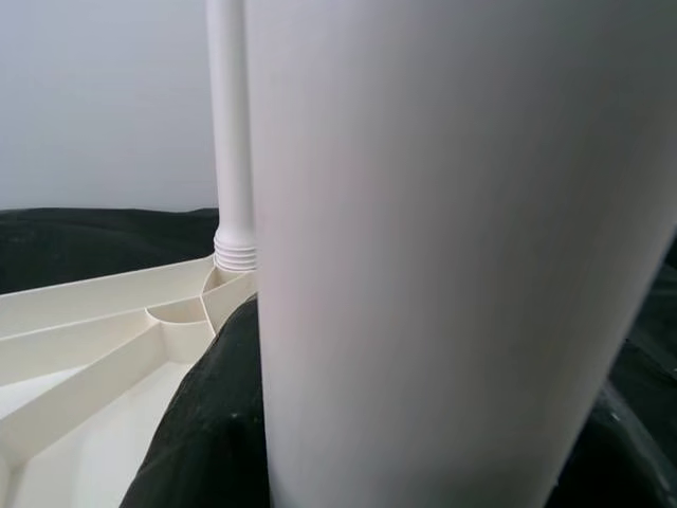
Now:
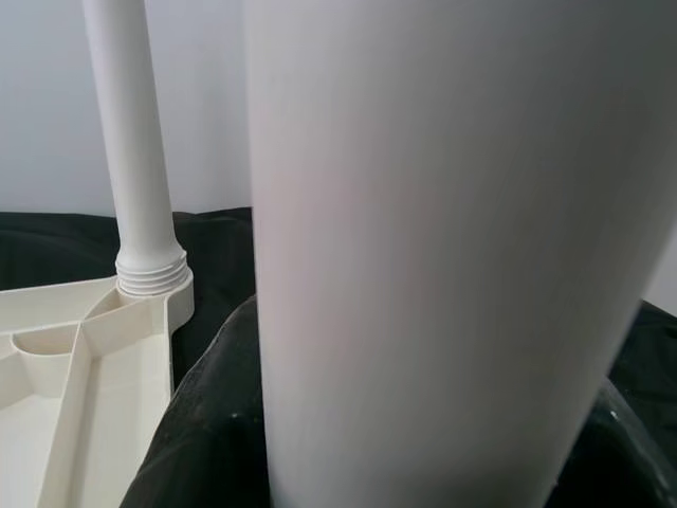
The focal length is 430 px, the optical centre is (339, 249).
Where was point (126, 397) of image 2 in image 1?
hidden
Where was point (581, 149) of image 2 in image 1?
out of view
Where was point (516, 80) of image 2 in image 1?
out of view
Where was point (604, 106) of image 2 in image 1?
out of view
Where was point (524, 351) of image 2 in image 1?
out of view
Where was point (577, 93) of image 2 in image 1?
out of view
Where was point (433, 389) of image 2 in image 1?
out of view
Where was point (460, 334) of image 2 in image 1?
out of view
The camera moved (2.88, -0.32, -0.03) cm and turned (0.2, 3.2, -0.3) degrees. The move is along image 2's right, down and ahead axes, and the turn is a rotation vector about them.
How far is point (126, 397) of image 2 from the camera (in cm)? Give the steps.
Same point in image 1: hidden, so can't triangulate
Depth ≈ 25.6 cm
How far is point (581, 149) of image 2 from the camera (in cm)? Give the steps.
Same point in image 1: out of view, so can't triangulate
Depth ≈ 4.0 cm
